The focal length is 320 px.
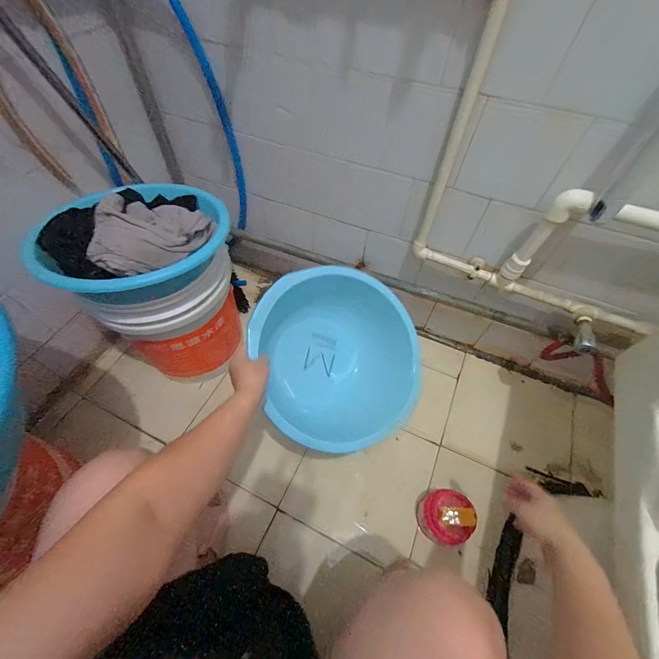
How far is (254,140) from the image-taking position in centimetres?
74.8

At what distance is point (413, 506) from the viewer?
0.722 meters

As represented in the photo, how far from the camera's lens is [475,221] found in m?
0.664

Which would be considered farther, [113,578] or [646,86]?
[646,86]

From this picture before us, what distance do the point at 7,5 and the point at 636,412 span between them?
1.112 m

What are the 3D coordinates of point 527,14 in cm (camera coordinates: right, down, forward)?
(25.1, -40.1, 42.4)

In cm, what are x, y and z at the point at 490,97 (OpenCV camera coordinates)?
(24.6, -35.5, 50.4)

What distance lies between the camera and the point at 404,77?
0.549 meters

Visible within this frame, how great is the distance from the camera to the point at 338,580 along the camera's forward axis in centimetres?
63.5

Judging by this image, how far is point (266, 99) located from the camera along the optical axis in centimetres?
67.1

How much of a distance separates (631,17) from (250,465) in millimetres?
960

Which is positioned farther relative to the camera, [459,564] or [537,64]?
[459,564]

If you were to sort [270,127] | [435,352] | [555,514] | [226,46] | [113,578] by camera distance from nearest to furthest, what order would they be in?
[113,578] → [555,514] → [226,46] → [270,127] → [435,352]

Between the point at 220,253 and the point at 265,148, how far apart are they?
313mm

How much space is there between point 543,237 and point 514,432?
1.677 feet

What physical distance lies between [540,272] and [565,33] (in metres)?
0.387

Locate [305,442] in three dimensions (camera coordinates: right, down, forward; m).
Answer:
(-0.042, 0.198, 0.546)

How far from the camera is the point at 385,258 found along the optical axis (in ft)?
2.668

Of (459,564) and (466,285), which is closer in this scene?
(459,564)

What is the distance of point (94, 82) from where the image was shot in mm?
652

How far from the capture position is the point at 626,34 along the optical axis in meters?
0.418

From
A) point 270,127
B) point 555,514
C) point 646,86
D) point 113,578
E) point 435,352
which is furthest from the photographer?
point 435,352

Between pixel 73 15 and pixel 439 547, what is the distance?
1.256m
